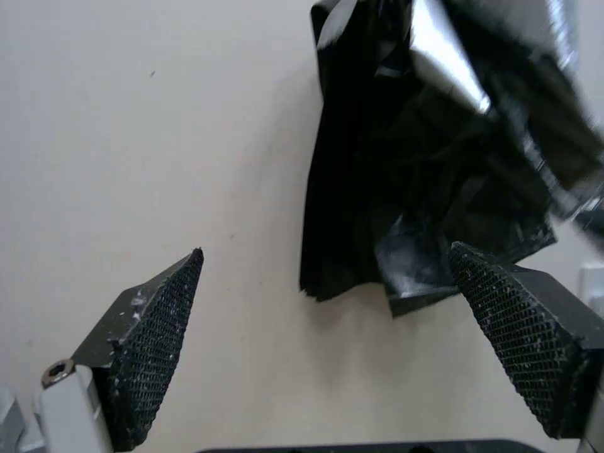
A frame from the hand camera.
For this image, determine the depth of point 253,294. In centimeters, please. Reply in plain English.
The distance between the lens and point 253,294 is 44.4cm.
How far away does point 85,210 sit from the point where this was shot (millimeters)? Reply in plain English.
From where the picture was taken, point 85,210 is about 409mm away.
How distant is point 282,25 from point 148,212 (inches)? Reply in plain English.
Point 148,212 and point 282,25 sit about 10.2in from each other.
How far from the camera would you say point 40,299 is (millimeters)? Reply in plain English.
The z-distance from the camera to point 40,299 is 420mm.
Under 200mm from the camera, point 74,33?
No.
